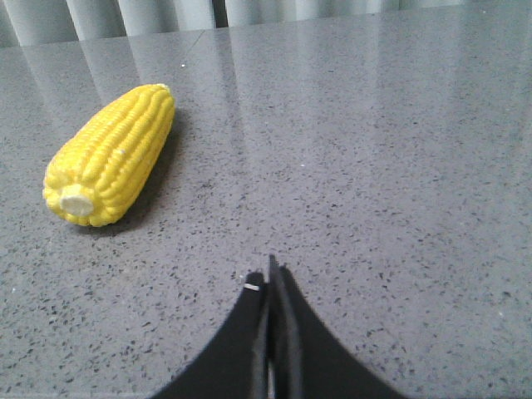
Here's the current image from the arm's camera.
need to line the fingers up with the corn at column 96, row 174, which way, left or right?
left
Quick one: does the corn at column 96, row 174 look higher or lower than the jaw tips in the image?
higher
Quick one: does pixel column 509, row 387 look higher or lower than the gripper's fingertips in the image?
lower
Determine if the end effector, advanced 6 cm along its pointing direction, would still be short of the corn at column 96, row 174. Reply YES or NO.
YES
